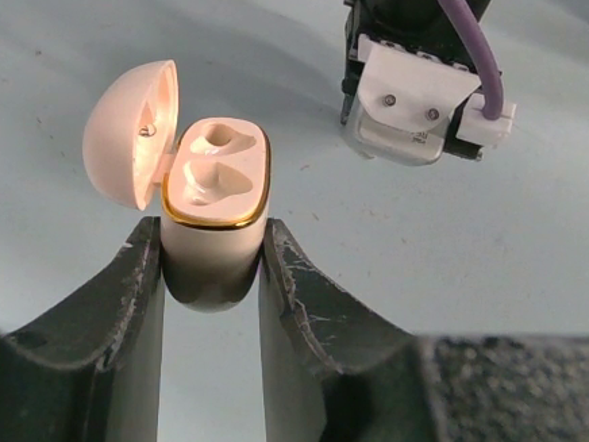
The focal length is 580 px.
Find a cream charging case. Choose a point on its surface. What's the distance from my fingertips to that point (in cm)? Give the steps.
Where the fingertips would meet: at (218, 233), depth ~ 14.9 cm
Cream charging case: at (206, 168), depth ~ 12.9 cm
Forward = object depth - fingertip depth = 12.9 - 14.9 = -2.0 cm
Right of the fingertips ~ -0.2 cm
Down from the fingertips ~ -1.7 cm
Distance = sqrt(forward**2 + right**2 + down**2) = sqrt((-2.0)**2 + (-0.2)**2 + (-1.7)**2) = 2.6 cm
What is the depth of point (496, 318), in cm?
38.1
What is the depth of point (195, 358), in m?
0.351
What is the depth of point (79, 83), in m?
0.422
